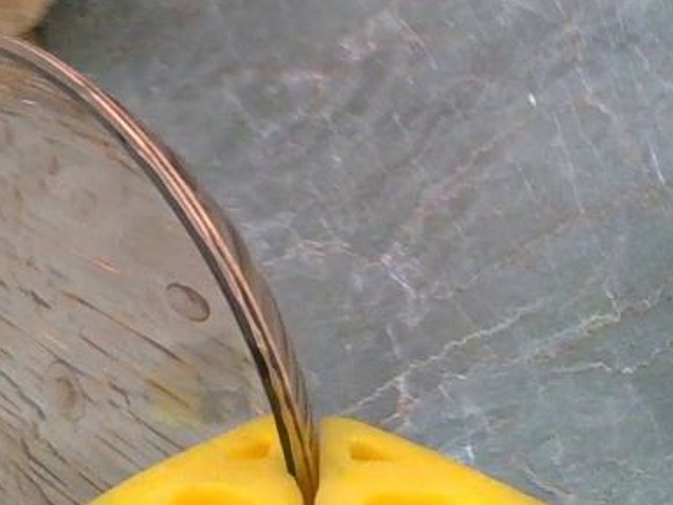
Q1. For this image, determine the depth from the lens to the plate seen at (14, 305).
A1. About 13.8 cm from the camera.

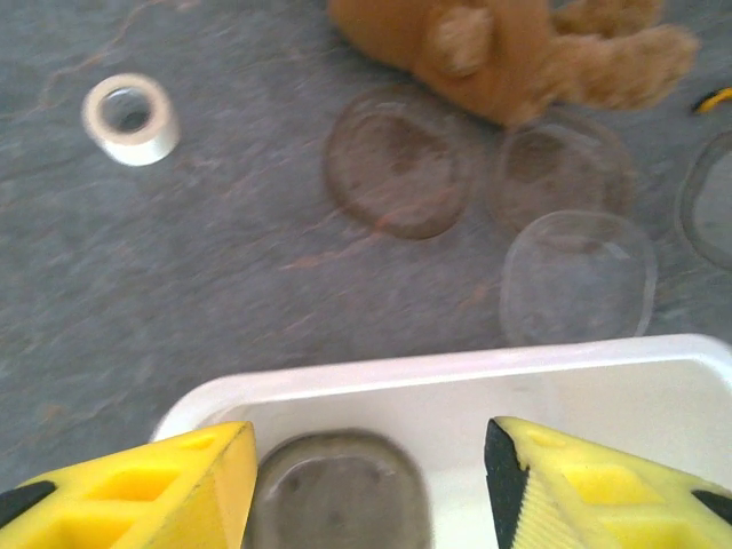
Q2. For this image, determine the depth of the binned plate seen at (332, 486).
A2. About 36.7 cm from the camera.

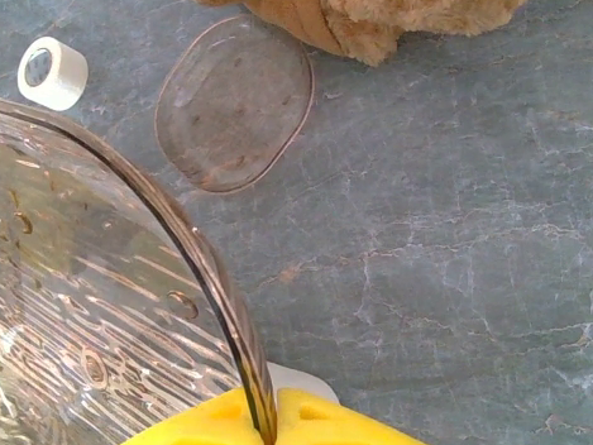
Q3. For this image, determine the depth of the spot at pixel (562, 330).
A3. About 29.5 cm from the camera.

